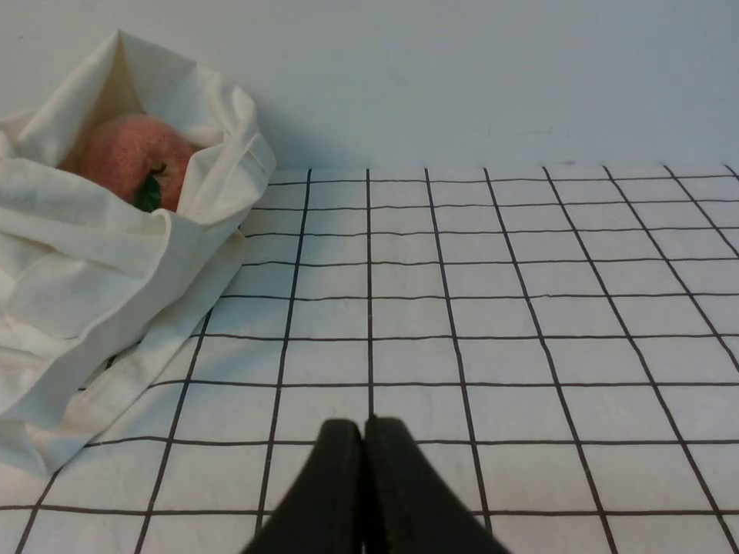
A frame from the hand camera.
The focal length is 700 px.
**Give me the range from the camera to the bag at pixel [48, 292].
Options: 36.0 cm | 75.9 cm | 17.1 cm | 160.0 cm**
36.0 cm

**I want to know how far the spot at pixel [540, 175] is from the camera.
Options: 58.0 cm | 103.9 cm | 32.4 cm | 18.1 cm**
58.0 cm

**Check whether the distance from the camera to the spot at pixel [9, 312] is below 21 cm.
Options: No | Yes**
No

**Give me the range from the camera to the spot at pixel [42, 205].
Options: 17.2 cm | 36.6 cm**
36.6 cm

